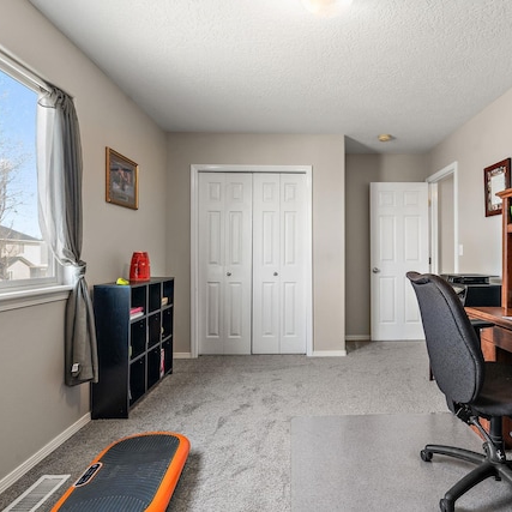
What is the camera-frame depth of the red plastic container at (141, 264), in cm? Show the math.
Edges: (139, 251), (139, 282)
Real span across the view ~ 24.9 cm
Apparent span = 282 - 251 = 31 px
Focal length ~ 370 px
Depth = focal length * real span / apparent span = 370 * 24.9 / 31 = 297.2 cm
